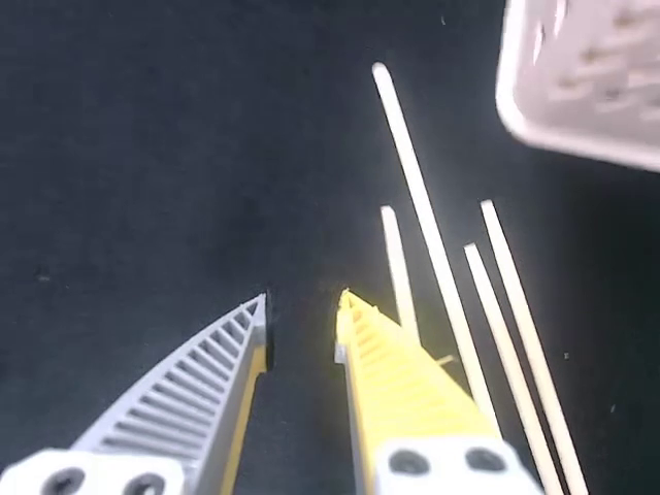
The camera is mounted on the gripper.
camera depth of the surface at <241, 217>	18.1 centimetres.
the surface at <305, 428> distance from the surface at <62, 299>	10.2 centimetres.
the surface at <448, 50> camera distance	19.4 centimetres.
